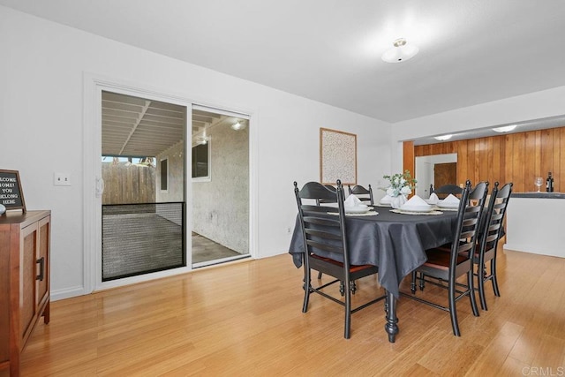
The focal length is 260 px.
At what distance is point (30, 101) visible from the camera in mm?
2109

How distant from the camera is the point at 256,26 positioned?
2301 millimetres

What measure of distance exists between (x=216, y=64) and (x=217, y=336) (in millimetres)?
2726

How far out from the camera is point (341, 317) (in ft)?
6.20

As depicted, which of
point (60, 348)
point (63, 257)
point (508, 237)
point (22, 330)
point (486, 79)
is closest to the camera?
point (22, 330)

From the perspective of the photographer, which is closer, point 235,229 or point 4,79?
point 4,79

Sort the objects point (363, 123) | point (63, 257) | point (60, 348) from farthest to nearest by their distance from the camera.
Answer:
point (363, 123), point (63, 257), point (60, 348)

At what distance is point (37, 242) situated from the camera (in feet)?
5.05

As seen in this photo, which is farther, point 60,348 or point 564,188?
point 564,188

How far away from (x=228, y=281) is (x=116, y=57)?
7.99ft

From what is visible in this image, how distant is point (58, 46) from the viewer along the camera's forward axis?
222cm

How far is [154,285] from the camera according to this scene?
254cm

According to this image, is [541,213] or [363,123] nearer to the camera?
[541,213]

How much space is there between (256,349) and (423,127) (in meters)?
5.07

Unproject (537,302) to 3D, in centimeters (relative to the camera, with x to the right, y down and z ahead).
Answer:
(207, 92, 211)

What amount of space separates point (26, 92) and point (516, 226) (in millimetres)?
6079

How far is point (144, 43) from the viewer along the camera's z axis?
2539 millimetres

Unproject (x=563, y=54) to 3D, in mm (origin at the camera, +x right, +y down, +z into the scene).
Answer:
(2944, -1405, 2723)

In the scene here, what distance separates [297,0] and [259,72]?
130cm

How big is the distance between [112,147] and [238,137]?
1686mm

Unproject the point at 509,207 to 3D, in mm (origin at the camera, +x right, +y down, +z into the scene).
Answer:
(3544, 289, 4055)

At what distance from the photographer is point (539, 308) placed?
6.57ft

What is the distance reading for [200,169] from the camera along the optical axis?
438 cm
